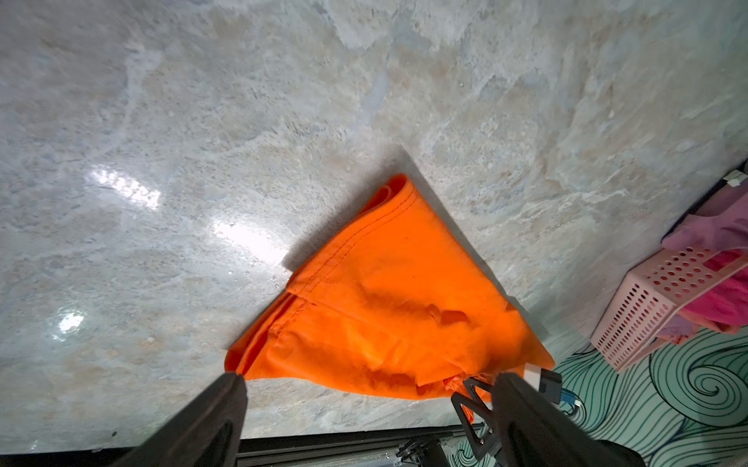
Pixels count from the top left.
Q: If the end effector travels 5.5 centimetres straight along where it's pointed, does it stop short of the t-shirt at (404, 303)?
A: Yes
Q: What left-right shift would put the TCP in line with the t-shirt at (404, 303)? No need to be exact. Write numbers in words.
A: Right three centimetres
